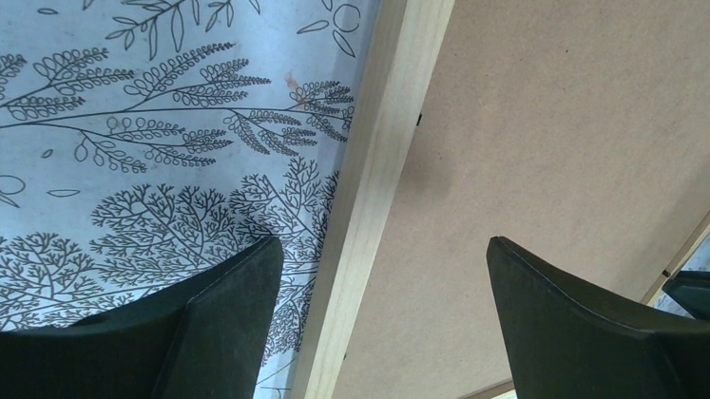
**Should you shift left or right to be lined up with the leaf-print cloth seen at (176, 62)?**
left

**How far in front of the end effector tip, along its axis, is the leaf-print cloth? Use metres. Leave out the unit.**
0.010

**Estimate how much forward motion is left before the fingertips come level with the brown backing board seen at (610, 94). Use metres. Leave out the unit.**
0.069

**How far apart sideways are the gripper tips and the brown backing board seen at (610, 94), and in what direction? Use metres.**
0.100 to the right

